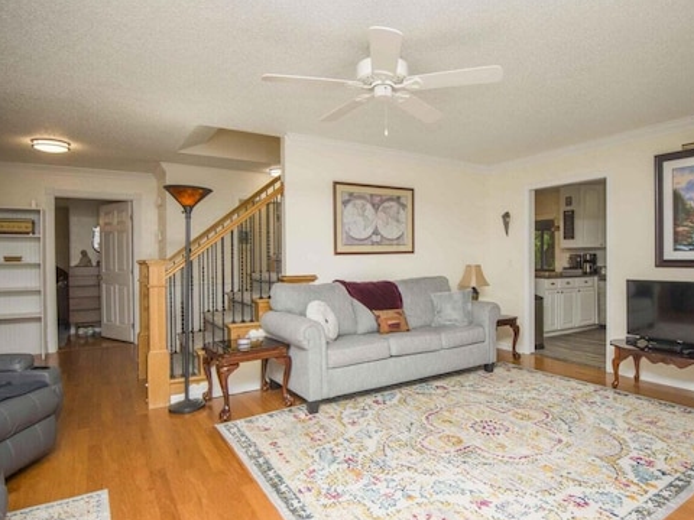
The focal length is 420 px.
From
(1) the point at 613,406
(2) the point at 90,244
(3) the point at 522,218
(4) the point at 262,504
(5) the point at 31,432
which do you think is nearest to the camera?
(4) the point at 262,504

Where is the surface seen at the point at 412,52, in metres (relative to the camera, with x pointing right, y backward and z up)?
(0.39, -2.43, 1.21)

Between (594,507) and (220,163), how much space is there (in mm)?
5290

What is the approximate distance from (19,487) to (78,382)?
2.29m

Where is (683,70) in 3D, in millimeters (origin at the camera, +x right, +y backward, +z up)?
(2210, -2541, 1250)

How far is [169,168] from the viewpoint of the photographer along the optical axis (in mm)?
5680

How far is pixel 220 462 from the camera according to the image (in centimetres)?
265

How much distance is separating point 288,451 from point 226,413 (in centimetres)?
83

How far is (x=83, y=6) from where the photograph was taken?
2.13 meters

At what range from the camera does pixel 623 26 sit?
2.08 m

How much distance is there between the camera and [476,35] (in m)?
2.21

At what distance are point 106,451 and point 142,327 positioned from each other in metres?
1.76

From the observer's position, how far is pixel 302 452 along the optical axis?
2695 mm

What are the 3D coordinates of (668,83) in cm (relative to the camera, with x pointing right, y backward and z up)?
(229, -276, 126)

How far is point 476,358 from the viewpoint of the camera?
4210 mm

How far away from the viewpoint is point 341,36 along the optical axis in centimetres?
229

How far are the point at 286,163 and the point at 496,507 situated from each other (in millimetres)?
3482

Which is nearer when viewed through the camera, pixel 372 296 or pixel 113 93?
pixel 113 93

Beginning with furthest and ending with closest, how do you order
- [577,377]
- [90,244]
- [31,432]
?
1. [90,244]
2. [577,377]
3. [31,432]

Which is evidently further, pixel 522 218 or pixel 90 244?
pixel 90 244

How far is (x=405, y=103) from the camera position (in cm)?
251

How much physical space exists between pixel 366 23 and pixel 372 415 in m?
2.64

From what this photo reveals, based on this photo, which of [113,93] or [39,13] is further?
[113,93]
